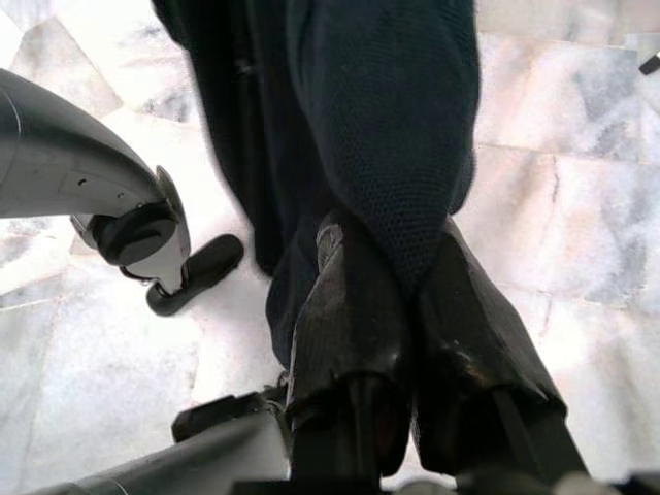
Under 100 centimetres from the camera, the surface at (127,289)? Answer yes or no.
yes
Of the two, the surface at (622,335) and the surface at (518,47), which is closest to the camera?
the surface at (622,335)
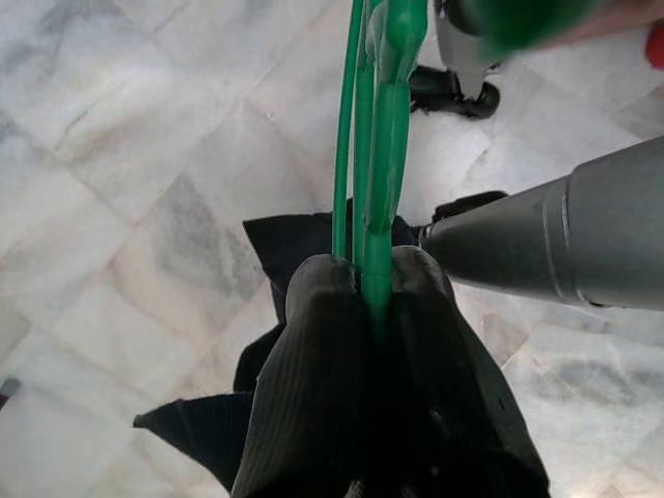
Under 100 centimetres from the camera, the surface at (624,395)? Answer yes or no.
yes
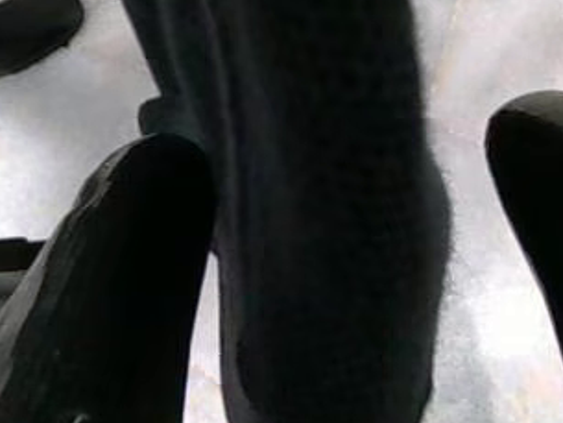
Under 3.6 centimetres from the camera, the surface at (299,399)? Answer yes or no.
no
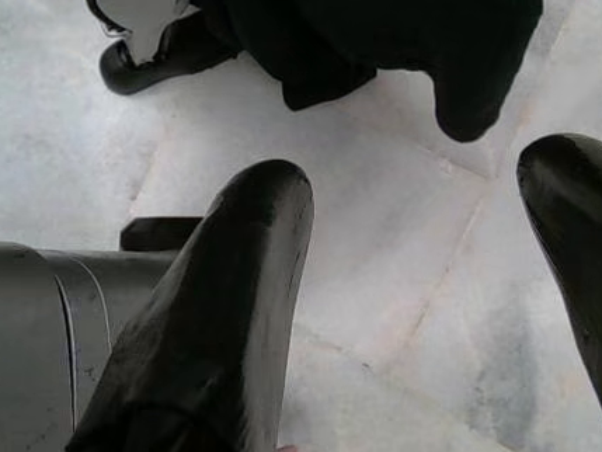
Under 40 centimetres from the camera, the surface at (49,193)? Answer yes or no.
no
